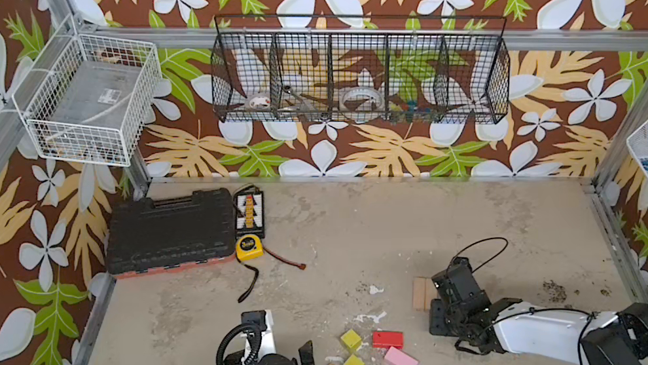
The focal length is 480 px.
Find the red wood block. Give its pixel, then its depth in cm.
(378, 339), 94.1 cm
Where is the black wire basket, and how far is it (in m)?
(295, 69), 1.002 m
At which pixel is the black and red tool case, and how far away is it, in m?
(146, 233), 1.071 m
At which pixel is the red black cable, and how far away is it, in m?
(300, 265), 1.066 m
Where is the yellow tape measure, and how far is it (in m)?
(249, 246), 1.067 m
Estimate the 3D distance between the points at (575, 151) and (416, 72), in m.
0.493
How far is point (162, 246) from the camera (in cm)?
103.6
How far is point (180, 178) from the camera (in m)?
1.265
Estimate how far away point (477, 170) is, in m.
1.248
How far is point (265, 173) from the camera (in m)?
1.258
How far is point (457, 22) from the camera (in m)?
0.941
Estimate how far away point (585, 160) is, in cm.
122.4
